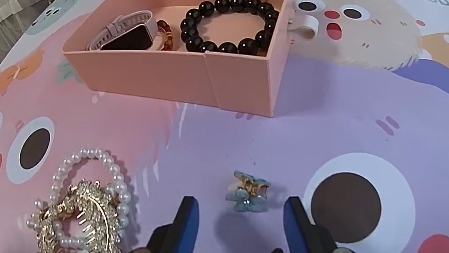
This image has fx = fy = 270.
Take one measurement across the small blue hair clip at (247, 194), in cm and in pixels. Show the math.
Actual span: about 2.1 cm
Edges: (231, 189), (267, 200)
Span in the image = sqrt((267 - 231)^2 + (200 - 189)^2) = 38 px
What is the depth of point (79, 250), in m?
0.13
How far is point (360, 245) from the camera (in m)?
0.12
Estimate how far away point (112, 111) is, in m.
0.19
